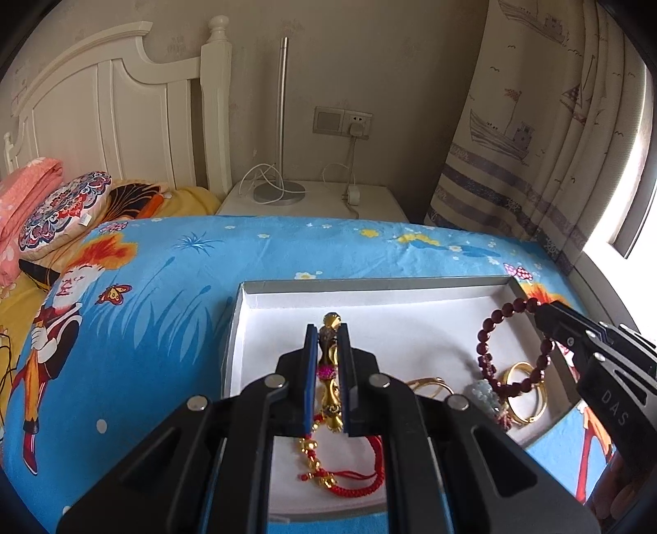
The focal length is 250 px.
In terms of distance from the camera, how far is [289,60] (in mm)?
531

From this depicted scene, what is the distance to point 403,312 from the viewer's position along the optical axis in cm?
22.2

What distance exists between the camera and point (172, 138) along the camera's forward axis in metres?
0.604

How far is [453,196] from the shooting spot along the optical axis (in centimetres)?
54.0

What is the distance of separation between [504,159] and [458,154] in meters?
0.119

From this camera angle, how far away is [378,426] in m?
0.068

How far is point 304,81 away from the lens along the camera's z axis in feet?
1.901

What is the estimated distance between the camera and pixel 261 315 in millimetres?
202

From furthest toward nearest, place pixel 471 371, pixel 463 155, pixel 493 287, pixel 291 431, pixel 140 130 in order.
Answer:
pixel 140 130
pixel 463 155
pixel 493 287
pixel 471 371
pixel 291 431

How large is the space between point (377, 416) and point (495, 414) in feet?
0.472

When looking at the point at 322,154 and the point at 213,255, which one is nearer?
the point at 213,255

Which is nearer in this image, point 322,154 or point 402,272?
point 402,272

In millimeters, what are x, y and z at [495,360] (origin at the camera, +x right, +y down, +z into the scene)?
(155, 83, 186)

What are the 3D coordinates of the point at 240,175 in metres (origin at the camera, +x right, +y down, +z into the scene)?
(-0.285, -0.312, 0.757)

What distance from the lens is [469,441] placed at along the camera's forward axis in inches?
1.92

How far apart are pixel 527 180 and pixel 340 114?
55.1 centimetres

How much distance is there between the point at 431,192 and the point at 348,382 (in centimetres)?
89.6
